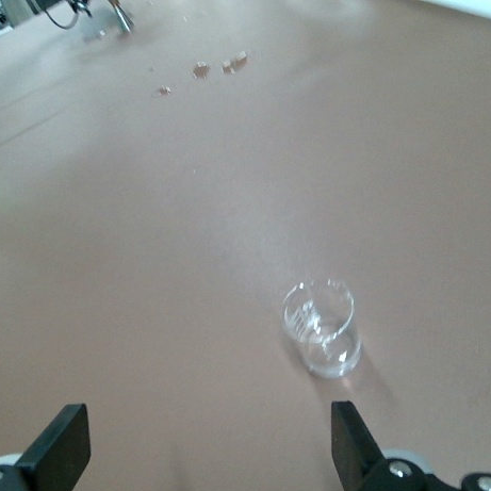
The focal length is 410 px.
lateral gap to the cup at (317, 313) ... Right 75 millimeters
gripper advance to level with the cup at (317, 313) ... 162 millimeters
